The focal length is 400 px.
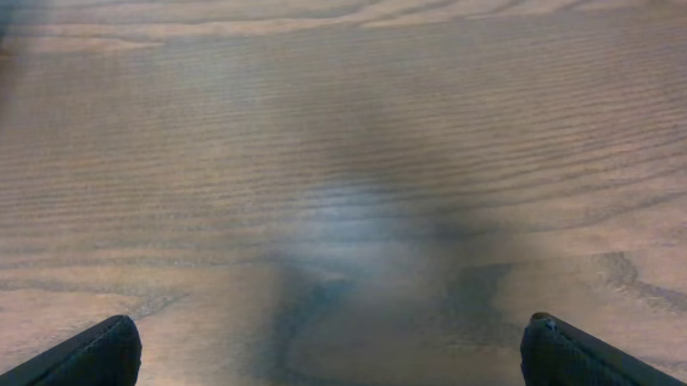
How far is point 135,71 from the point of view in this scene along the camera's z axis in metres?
0.26

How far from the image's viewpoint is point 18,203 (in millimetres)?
208

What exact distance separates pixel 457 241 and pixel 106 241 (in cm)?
17.9

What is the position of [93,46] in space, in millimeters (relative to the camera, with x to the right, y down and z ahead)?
(-176, -103, 271)

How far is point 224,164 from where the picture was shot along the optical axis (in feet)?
0.73

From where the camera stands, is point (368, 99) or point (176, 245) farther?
point (368, 99)

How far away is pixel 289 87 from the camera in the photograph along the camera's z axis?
0.25 metres

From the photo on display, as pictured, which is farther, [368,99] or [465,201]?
[368,99]

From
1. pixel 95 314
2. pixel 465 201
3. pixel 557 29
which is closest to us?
pixel 95 314

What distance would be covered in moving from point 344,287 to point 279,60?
0.16 metres

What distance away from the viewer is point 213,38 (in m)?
0.28

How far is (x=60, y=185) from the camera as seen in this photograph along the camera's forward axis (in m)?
0.21

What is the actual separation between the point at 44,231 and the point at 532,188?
0.26 meters

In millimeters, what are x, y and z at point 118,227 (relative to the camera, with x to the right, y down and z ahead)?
(-118, 18, 202)

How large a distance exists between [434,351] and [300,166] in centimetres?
11.7

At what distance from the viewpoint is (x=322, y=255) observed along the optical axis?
0.20 m

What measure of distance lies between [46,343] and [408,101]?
228mm

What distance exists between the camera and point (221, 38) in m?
0.28

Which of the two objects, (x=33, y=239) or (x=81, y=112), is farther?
(x=81, y=112)

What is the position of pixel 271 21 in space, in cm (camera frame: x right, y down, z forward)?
(-5.3, -12.4, 28.5)

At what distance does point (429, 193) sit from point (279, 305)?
97 mm

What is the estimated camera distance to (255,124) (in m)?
0.24

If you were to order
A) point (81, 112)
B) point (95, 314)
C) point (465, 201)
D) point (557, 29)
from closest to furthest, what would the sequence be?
point (95, 314), point (465, 201), point (81, 112), point (557, 29)
